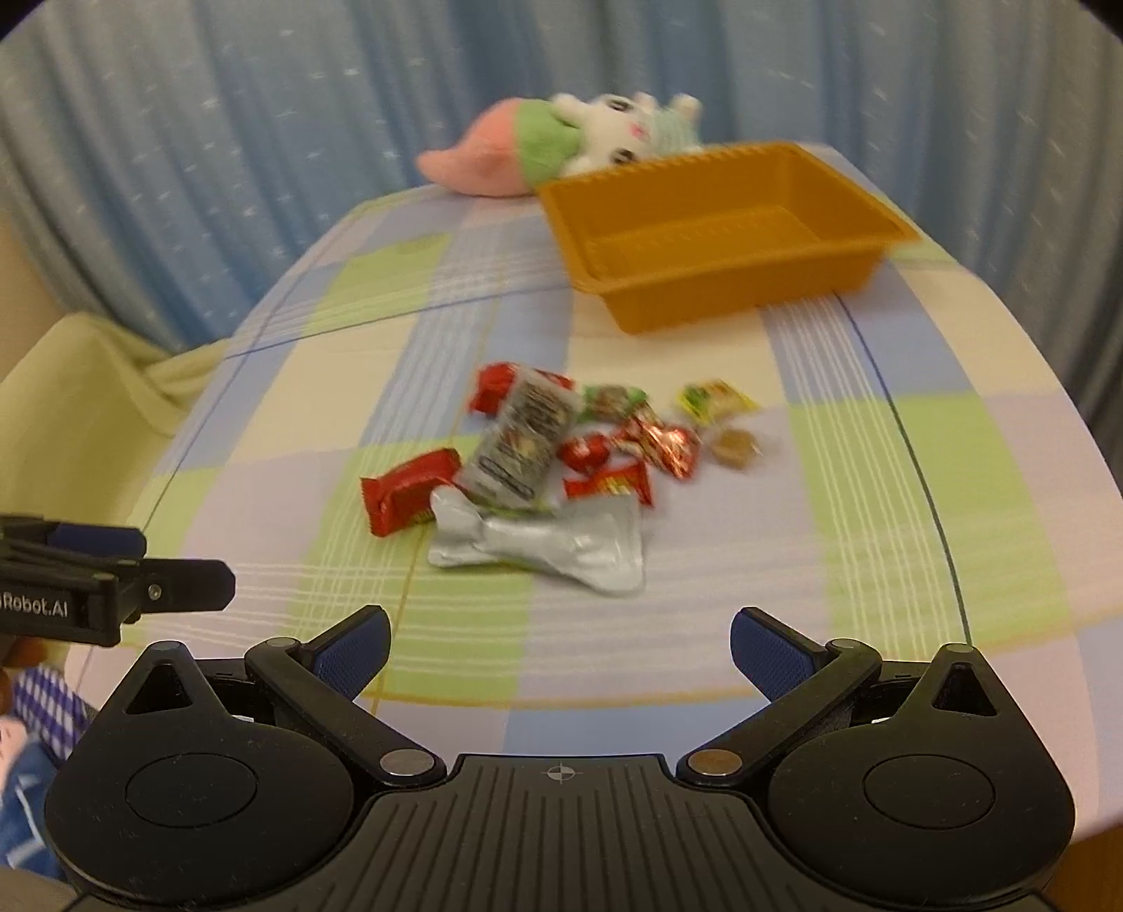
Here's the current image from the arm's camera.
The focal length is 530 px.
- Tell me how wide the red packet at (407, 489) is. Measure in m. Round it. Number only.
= 0.03
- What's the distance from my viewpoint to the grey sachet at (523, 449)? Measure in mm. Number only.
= 291
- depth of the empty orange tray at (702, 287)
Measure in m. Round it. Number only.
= 0.34
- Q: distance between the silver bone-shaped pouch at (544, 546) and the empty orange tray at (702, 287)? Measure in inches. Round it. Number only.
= 8
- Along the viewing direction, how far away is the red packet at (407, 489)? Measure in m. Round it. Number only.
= 0.28
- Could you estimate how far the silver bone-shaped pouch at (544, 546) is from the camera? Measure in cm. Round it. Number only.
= 26
